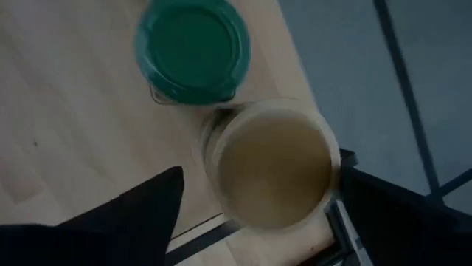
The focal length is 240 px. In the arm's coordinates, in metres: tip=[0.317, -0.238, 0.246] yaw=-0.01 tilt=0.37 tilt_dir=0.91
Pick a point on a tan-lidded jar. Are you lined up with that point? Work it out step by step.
Tan-lidded jar: at (269, 160)
Spot straight below the gripper: (261, 175)
Gap right in the picture: about 0.001 m
Gap up in the picture: about 0.008 m
Picture right, in the arm's axes = (cos(yaw), sin(yaw)) = (cos(-0.01), sin(-0.01)) = (1.000, -0.010)
Picture up, in the arm's axes = (-sin(yaw), cos(yaw)) = (0.010, 1.000)
Move = gap right * picture right + gap up * picture up = 0.001 * (1.000, -0.010) + 0.008 * (0.010, 1.000) = (0.001, 0.008) m
Goal = tip + move = (0.317, -0.238) + (0.001, 0.008) = (0.318, -0.230) m
Length of the move = sqrt(0.001^2 + 0.008^2) = 0.008 m
Lined up (within 0.02 m)? 0.008 < 0.02, so yes
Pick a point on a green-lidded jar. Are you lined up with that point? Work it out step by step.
Green-lidded jar: at (192, 50)
Spot straight below the gripper: (261, 175)
Gap right in the picture: about -0.031 m
Gap up in the picture: about 0.052 m
Picture right, in the arm's axes = (cos(yaw), sin(yaw)) = (cos(-0.01), sin(-0.01)) = (1.000, -0.010)
Picture up, in the arm's axes = (-sin(yaw), cos(yaw)) = (0.010, 1.000)
Move = gap right * picture right + gap up * picture up = -0.031 * (1.000, -0.010) + 0.052 * (0.010, 1.000) = (-0.030, 0.052) m
Goal = tip + move = (0.317, -0.238) + (-0.030, 0.052) = (0.287, -0.186) m
Length of the move = sqrt((-0.030)^2 + 0.052^2) = 0.060 m
Lined up (within 0.02 m)? 0.060 >= 0.02, so no
